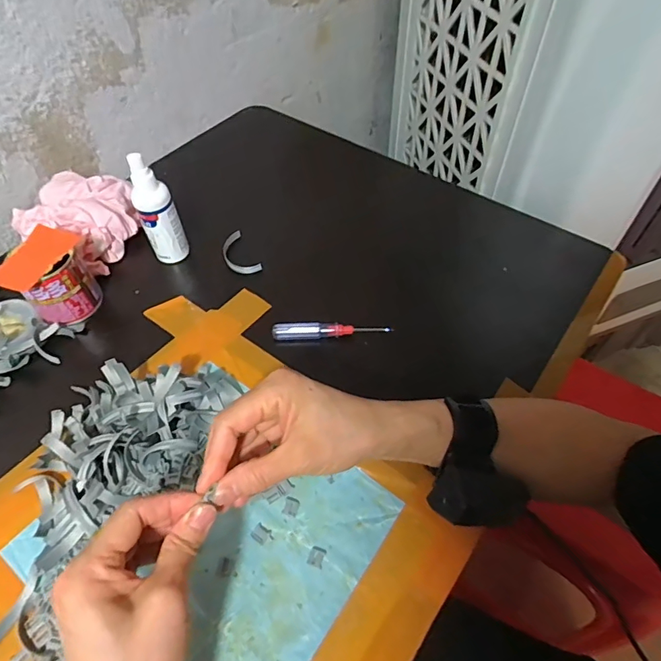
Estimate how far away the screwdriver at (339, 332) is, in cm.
47.3
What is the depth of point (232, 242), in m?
0.54
